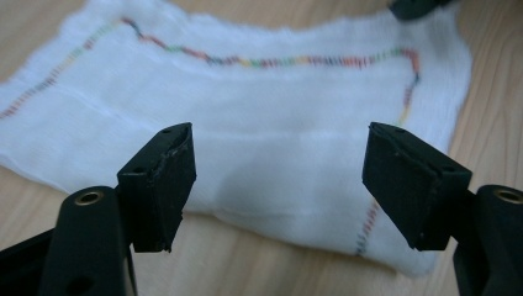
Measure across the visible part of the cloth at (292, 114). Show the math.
True size ≈ 28.3 cm
Opposite edges: (26, 63), (448, 144)
Size in pixels = √((448 - 26)² + (144 - 63)²) = 430 px
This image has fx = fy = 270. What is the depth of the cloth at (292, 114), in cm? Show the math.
Depth = focal length · true size / size in pixels = 270 · 28.3 / 430 = 17.8 cm
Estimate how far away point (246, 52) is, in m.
0.183
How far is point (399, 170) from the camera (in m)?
0.077
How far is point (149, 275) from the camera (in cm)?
12.7
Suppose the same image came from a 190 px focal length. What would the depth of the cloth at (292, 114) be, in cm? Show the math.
Depth = focal length · true size / size in pixels = 190 · 28.3 / 430 = 12.5 cm
